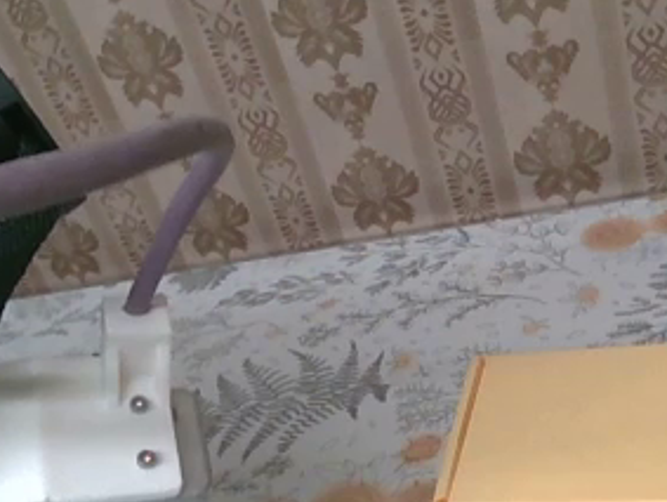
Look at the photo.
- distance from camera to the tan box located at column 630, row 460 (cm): 36.9
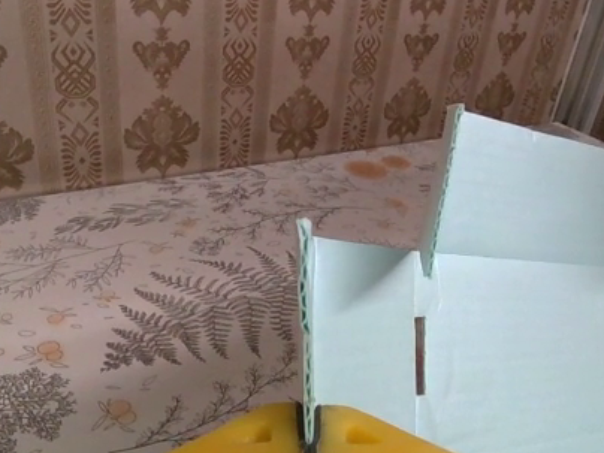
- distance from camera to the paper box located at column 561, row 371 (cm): 18.3
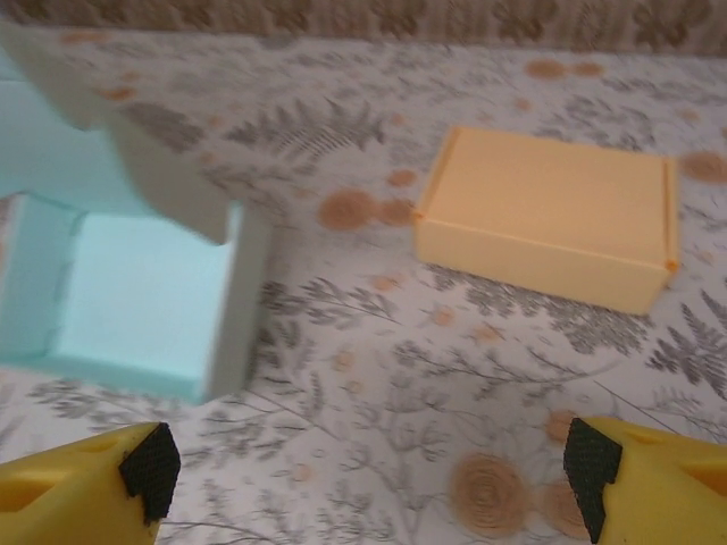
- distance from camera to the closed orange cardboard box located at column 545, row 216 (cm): 27.2
